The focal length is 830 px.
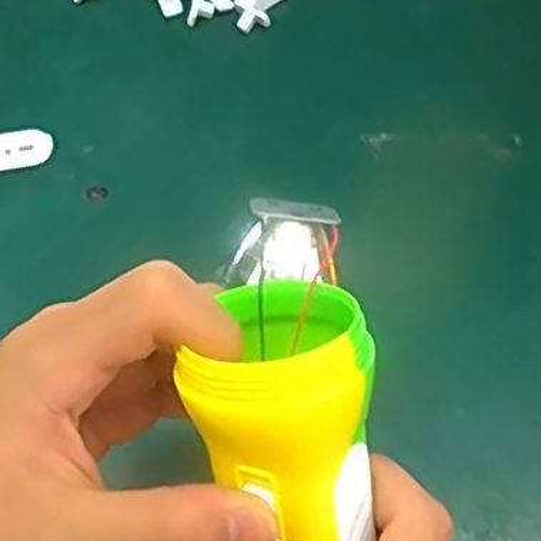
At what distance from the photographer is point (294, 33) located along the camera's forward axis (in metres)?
0.44

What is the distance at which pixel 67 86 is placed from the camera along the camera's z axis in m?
0.43

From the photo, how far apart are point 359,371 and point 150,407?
8.7 cm

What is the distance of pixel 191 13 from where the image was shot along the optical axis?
1.466ft

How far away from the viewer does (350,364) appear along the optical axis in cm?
20.1

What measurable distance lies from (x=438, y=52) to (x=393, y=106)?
0.04 m

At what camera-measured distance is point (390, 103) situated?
16.53 inches

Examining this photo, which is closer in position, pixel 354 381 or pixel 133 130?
pixel 354 381

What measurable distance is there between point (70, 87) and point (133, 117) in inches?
1.43

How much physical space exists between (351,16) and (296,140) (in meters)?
0.08

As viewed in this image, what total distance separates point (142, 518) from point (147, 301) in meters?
0.06

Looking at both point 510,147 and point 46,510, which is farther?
point 510,147

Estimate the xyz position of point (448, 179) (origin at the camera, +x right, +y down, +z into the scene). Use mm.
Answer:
(87, -44, 404)

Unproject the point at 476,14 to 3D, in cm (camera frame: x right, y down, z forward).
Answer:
(10.7, -13.1, 43.9)

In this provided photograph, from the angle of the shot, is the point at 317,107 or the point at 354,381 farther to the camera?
the point at 317,107

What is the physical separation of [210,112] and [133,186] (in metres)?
0.06

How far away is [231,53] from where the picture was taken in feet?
1.44

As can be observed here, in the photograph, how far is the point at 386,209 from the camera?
400mm

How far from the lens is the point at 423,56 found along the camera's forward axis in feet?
1.41

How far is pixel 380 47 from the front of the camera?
43.2cm

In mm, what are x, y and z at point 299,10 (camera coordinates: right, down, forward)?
(15, -134, 446)
